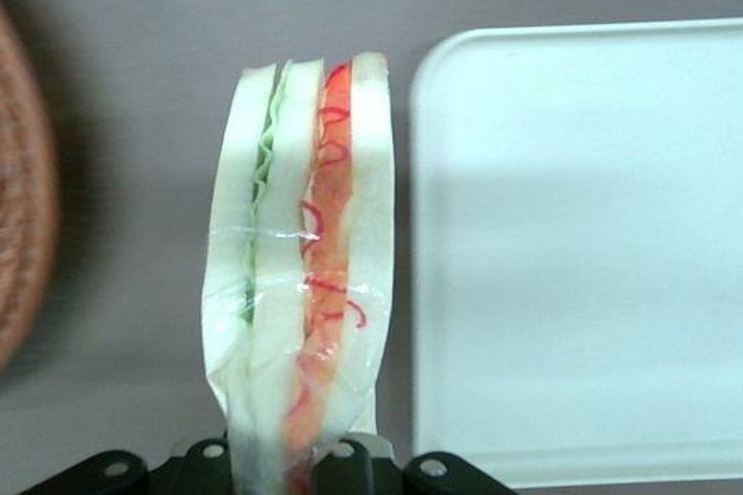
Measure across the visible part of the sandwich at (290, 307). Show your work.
Physical size ≈ 4.6 cm
Opposite edges: (202, 306), (390, 309)
Apparent size = √((390 - 202)² + (309 - 306)²) = 188 px
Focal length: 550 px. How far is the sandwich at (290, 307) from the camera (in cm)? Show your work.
Distance from the camera = focal length · physical size / apparent size = 550 · 4.6 / 188 = 13.5 cm
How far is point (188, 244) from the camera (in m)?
0.301
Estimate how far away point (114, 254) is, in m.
0.301
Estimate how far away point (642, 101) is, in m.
0.280
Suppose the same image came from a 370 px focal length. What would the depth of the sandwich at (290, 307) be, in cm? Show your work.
Distance from the camera = focal length · physical size / apparent size = 370 · 4.6 / 188 = 9.1 cm
